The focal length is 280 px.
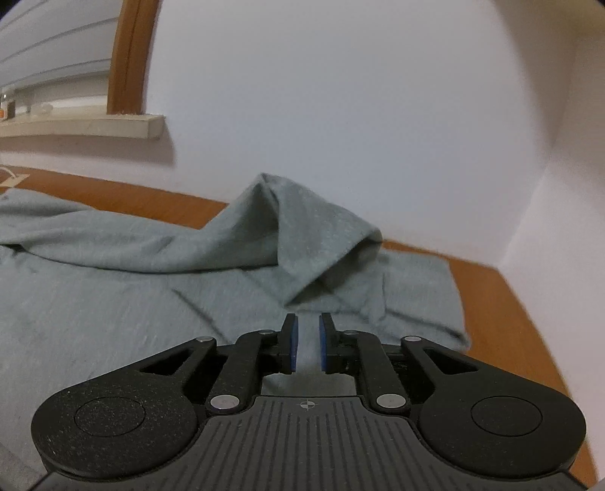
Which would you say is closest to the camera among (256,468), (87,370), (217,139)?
(256,468)

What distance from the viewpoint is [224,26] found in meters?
0.364

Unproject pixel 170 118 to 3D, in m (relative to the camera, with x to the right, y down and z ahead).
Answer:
(-0.258, -0.264, 0.459)

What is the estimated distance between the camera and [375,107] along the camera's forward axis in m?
0.427

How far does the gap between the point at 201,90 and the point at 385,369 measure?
1.755ft

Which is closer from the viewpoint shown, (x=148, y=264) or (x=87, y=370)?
(x=87, y=370)

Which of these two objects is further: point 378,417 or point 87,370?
point 87,370

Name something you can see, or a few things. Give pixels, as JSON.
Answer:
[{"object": "shirt", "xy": [114, 295]}]

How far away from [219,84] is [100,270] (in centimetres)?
37.2

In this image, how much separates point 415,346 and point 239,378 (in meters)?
0.055

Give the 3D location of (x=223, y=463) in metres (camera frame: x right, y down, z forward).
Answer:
(-0.013, 0.036, 0.036)

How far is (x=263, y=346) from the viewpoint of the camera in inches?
3.58

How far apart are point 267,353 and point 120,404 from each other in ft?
0.169

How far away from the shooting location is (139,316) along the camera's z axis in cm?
27.3

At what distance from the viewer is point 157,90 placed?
0.428 m

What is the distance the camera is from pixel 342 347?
9.7cm

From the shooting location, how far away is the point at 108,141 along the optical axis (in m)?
0.477

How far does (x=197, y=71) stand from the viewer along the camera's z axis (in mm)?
412
